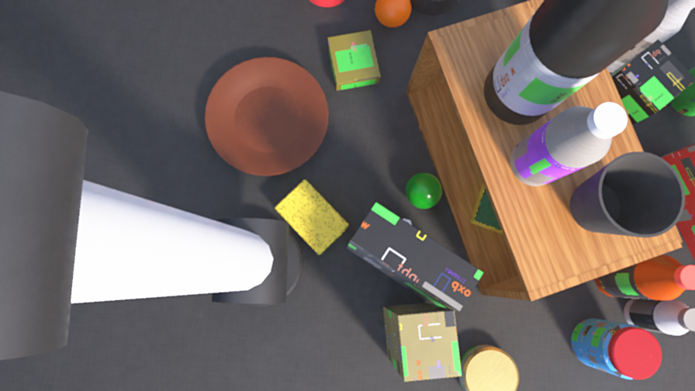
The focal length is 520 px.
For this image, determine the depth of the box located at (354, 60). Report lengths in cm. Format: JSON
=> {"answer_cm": 85.8}
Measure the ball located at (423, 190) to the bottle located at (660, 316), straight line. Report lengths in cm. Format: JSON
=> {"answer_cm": 37.8}
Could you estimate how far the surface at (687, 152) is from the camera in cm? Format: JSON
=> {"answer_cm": 77.1}
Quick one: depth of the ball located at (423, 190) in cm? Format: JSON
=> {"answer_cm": 79.9}
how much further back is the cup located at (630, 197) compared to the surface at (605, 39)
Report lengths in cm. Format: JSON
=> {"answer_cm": 19.5}
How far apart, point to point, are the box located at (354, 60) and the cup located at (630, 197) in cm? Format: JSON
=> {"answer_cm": 46.1}
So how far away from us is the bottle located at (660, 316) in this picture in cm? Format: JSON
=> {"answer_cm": 74.3}
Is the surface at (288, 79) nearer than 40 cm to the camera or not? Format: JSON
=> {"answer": false}
